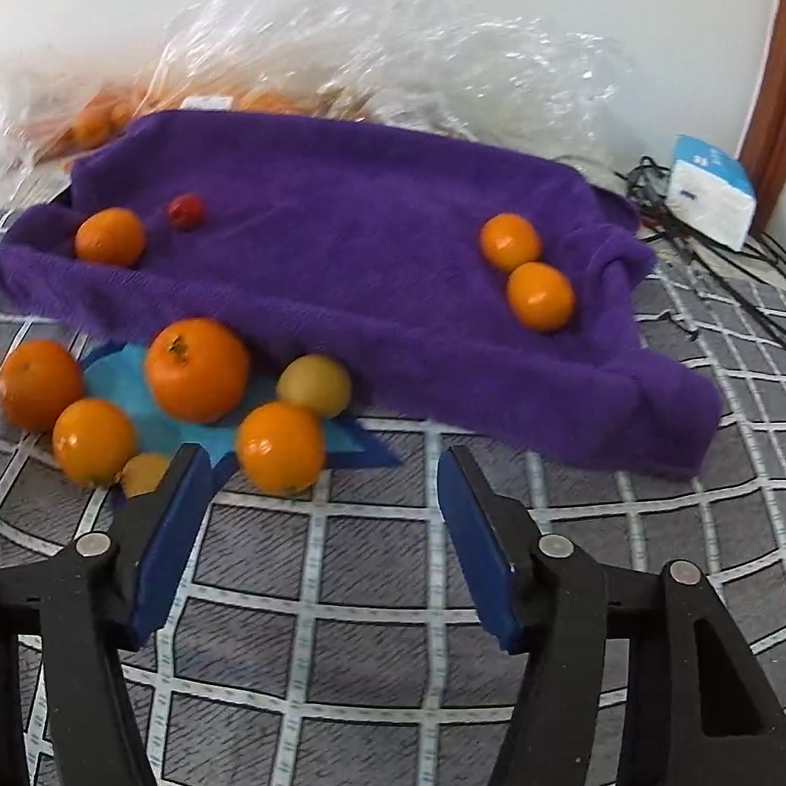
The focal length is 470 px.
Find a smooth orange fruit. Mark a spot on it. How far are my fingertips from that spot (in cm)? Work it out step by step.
Where the fingertips would meet: pixel (328, 463), depth ≈ 12.9 cm
Smooth orange fruit: pixel (279, 439), depth ≈ 15.4 cm
Ahead = object depth - fingertip depth = 15.4 - 12.9 = 2.5 cm
Right of the fingertips ≈ -1.6 cm
Down from the fingertips ≈ -0.1 cm
Distance = sqrt(ahead^2 + right^2 + down^2) = sqrt(2.5^2 + (-1.6)^2 + (-0.1)^2) = 3.0 cm
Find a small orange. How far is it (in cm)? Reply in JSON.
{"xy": [541, 295], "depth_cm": 20.3}
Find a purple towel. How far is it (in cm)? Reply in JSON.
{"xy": [338, 243], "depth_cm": 26.1}
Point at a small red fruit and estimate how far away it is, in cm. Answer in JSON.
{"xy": [186, 213], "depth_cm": 25.9}
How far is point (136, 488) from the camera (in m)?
0.144
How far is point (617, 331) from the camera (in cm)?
18.3
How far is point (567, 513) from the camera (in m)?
0.154
